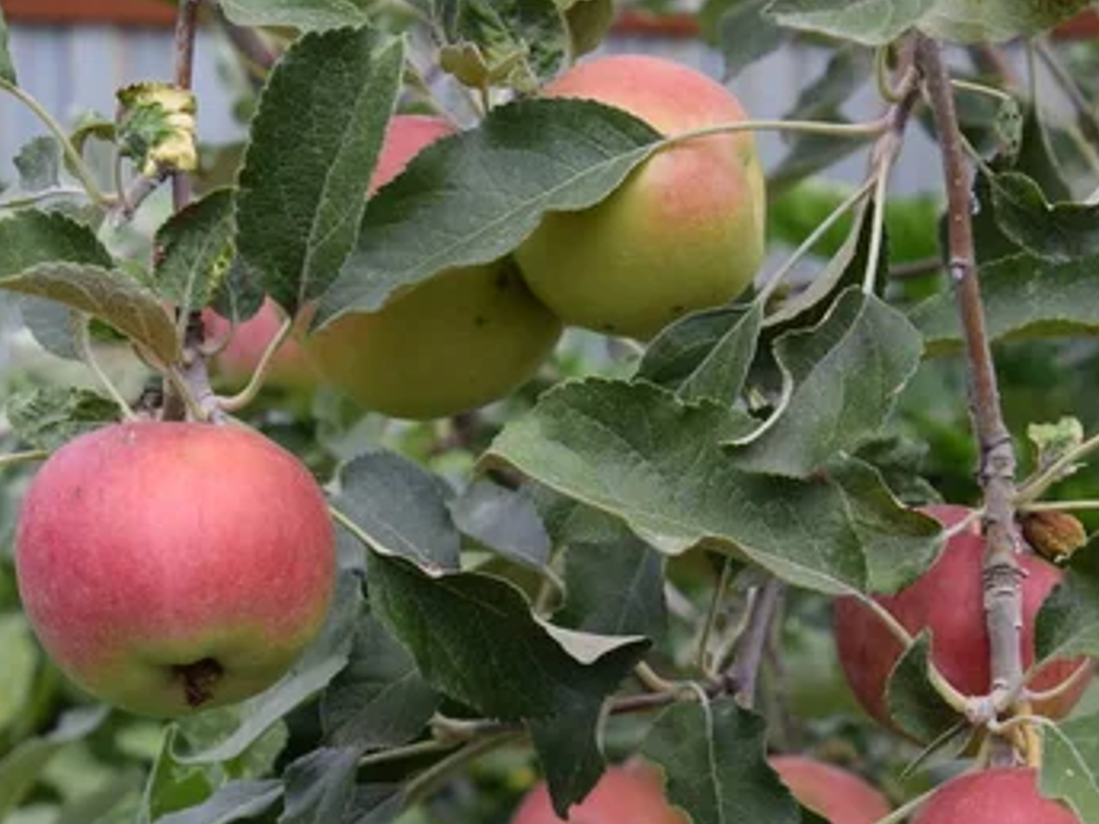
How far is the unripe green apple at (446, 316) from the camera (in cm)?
67.3
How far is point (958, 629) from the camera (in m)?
0.622
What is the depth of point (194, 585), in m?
0.561
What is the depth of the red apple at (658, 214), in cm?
65.3
